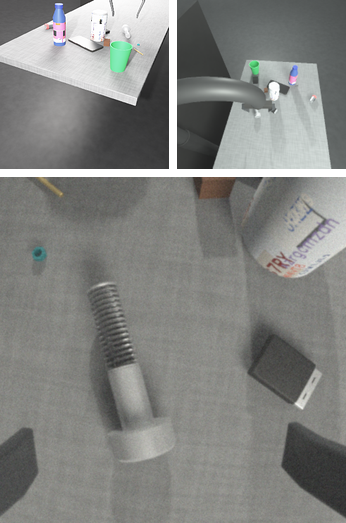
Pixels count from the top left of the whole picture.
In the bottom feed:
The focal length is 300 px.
In the wrist camera frame, the gripper points at the driver bit by going up.
Per the wrist feed, pointing the jaws at the can needs a move up.
To reach the driver bit, the hand has to go left.
The sideways and vertical offset from the gripper's axis to the plug is 8.3 centimetres to the right and 2.1 centimetres up.
To be in line with the can, the fingertips should slide 7.4 centimetres to the right.
To line the gripper up with the nut, it should move 8.5 centimetres to the left and 10.3 centimetres up.
